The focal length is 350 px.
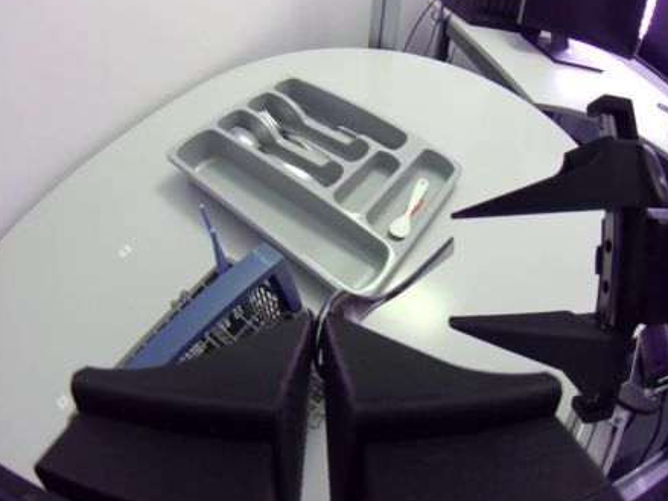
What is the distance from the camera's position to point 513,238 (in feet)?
1.53

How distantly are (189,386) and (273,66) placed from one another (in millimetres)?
799

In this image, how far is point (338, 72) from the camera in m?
0.69

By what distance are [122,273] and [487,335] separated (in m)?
0.45

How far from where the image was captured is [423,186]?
50.4 centimetres

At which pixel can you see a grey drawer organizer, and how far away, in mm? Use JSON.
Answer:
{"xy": [279, 210], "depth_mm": 474}

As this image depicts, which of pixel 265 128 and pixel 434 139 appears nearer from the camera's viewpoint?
pixel 265 128

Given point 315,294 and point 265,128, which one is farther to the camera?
point 265,128

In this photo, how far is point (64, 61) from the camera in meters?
0.39

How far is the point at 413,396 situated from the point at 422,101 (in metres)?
0.70

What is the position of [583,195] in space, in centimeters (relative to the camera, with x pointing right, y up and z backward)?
(10.2, 2.0, -11.3)

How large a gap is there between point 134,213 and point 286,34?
652 millimetres

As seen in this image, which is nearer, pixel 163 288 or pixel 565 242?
pixel 163 288

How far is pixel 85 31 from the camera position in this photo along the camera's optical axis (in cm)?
38.4

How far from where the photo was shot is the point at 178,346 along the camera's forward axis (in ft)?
0.50

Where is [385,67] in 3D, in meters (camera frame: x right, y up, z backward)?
(0.125, 0.422, -0.716)

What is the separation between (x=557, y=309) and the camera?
1.330 feet

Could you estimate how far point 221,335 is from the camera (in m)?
0.25
